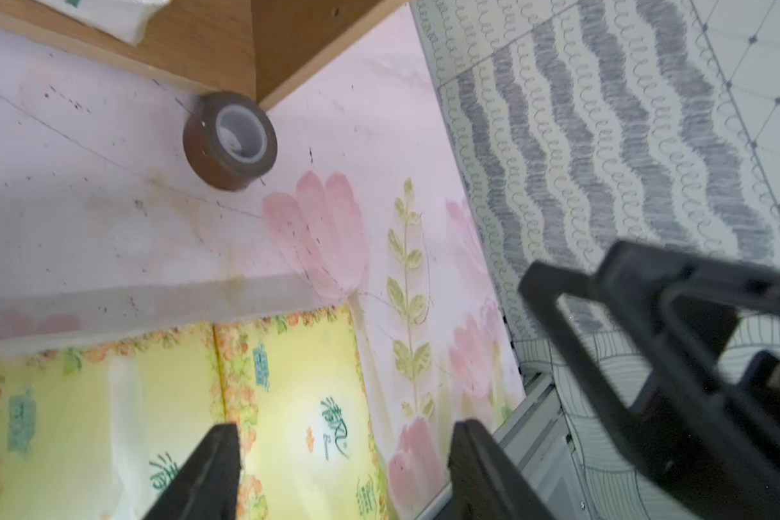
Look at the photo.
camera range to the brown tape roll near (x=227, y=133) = 28 centimeters
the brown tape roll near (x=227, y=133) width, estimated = 6 centimeters
